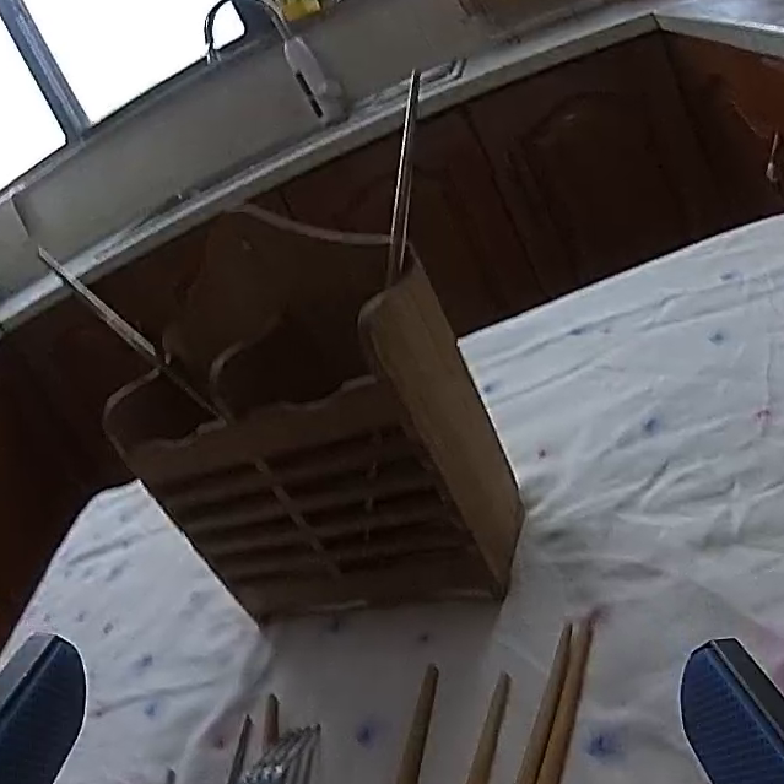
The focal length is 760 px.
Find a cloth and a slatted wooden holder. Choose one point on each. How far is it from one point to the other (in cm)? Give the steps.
Cloth: pixel (753, 434), depth ~ 31.6 cm
Slatted wooden holder: pixel (351, 474), depth ~ 30.1 cm
Offset in the image plane ~ 18.3 cm
Depth offset = 31.6 - 30.1 = 1.5 cm
Total distance = sqrt(offset in the image plane**2 + depth offset**2) = sqrt(18.3**2 + 1.5**2) = 18.4 cm
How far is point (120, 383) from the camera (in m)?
1.52
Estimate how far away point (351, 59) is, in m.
1.61
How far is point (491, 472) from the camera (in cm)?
32.8
